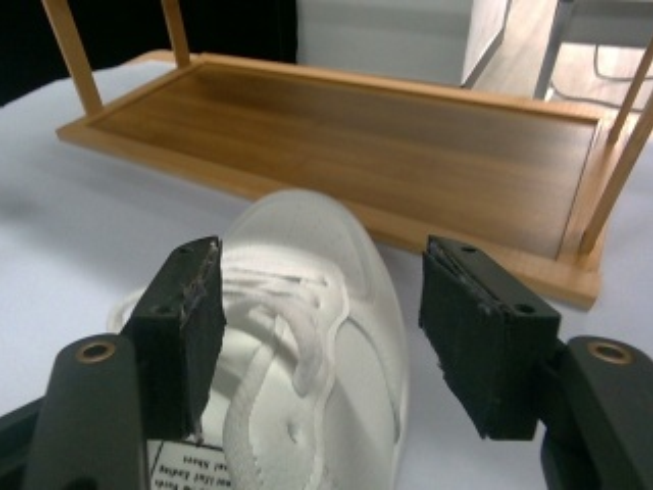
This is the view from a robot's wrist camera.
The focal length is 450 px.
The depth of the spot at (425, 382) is 217 mm.
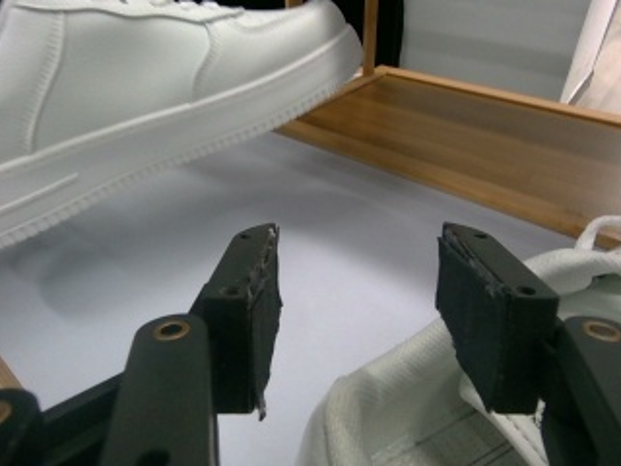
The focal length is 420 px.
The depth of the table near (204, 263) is 295 mm.
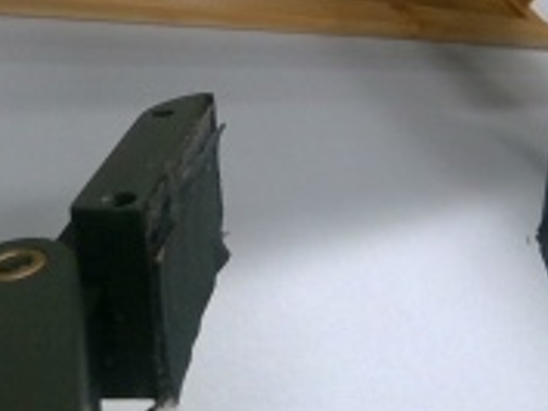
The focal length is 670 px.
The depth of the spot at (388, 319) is 225 mm.
